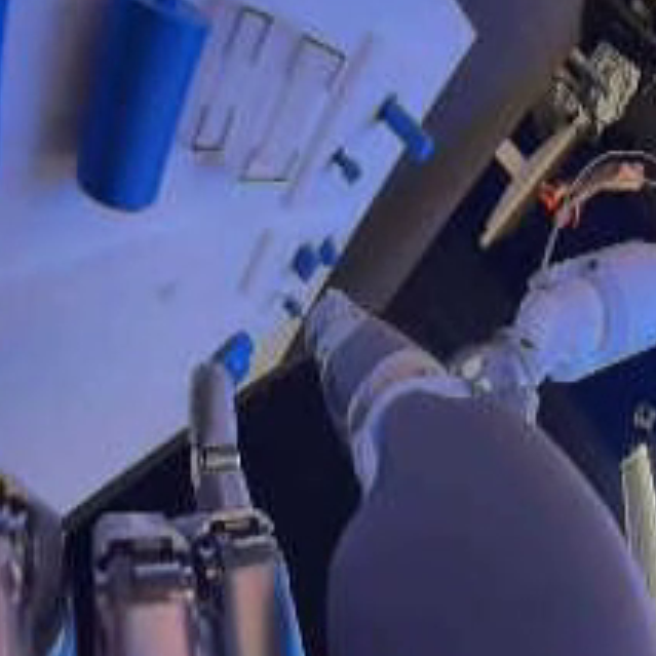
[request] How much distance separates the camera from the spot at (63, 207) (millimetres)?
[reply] 151 millimetres.
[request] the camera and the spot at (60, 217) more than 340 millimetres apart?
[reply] No.
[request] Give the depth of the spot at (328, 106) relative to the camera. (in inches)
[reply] 10 inches.
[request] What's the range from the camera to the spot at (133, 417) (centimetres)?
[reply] 31 centimetres.
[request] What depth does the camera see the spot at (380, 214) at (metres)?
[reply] 0.49 metres.
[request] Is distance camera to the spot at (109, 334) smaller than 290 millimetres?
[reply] Yes.
